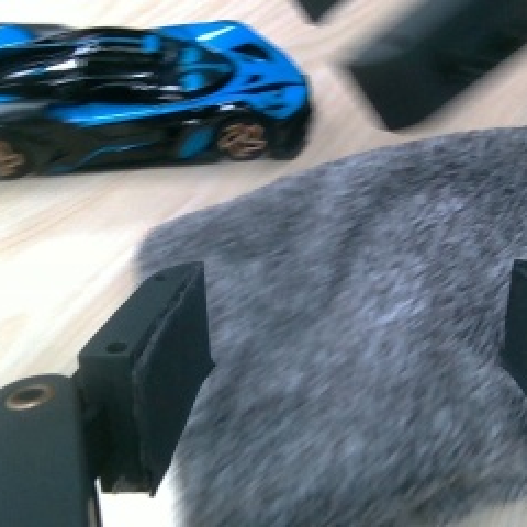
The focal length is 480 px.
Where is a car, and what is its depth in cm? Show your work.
Location: (42, 97)
Edges: (92, 168), (100, 28)
Size in pixels = sqrt((100 - 92)^2 + (168 - 28)^2) = 140 px
Physical size ≈ 5.5 cm
Depth = focal length * physical size / size in pixels = 480 * 5.5 / 140 = 18.9 cm
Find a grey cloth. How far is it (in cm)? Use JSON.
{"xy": [365, 424], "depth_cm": 12.3}
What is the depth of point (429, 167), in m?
0.186
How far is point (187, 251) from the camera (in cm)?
16.7
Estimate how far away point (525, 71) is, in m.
0.256
